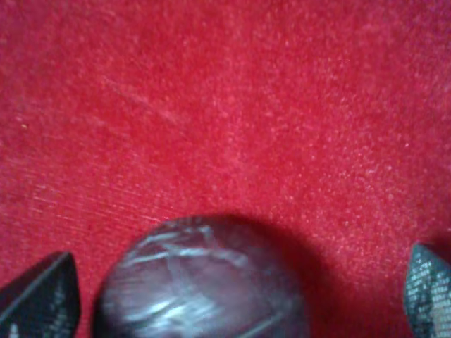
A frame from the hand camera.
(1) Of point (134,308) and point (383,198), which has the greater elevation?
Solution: point (134,308)
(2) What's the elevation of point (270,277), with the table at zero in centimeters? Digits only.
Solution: 3.6
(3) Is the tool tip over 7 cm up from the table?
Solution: No.
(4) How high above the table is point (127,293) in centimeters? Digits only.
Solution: 4.3
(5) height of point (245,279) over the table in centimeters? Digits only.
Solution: 3.9
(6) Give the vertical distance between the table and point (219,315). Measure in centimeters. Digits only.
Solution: 4.6
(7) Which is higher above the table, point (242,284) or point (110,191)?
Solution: point (242,284)
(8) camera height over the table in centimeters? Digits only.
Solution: 13.7
